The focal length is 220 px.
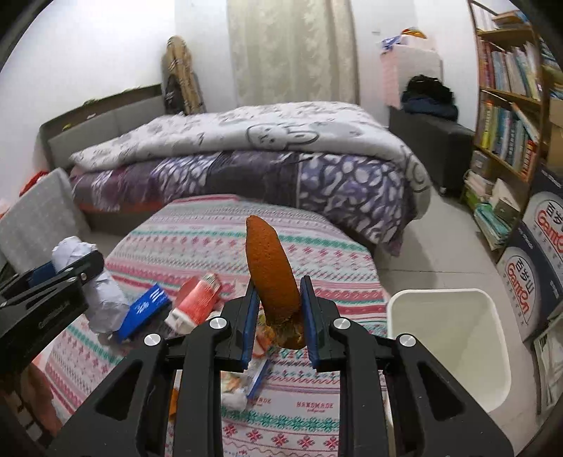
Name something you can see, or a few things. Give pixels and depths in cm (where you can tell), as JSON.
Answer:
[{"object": "blue box", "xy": [144, 309], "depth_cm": 25.3}, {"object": "bookshelf", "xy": [510, 105]}, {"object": "bed", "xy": [246, 155], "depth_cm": 58.0}, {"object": "white bin", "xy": [454, 345]}, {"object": "torn wrapper", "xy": [253, 380], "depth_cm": 20.2}]

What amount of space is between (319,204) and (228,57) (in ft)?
8.443

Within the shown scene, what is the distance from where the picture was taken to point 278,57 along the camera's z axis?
1874mm

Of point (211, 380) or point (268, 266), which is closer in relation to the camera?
point (211, 380)

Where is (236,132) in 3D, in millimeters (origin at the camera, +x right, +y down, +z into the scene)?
(-136, -295, 604)

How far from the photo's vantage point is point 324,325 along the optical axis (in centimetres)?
7.9

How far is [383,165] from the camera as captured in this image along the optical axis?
0.478 meters

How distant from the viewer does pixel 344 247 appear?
0.400 meters

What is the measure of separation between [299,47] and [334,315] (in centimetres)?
264.3

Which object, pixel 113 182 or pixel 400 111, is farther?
pixel 400 111

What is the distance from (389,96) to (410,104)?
1.883 feet

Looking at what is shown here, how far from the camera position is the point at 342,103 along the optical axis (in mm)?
1439

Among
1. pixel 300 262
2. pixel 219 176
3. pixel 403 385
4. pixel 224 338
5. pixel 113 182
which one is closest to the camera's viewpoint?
pixel 403 385

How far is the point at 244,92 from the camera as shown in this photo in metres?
2.211

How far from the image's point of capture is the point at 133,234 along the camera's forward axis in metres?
0.477

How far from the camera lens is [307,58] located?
1824mm

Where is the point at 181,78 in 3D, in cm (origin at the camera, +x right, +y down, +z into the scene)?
(-118.3, -178.7, 190.4)

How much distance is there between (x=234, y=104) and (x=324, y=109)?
1.654 metres
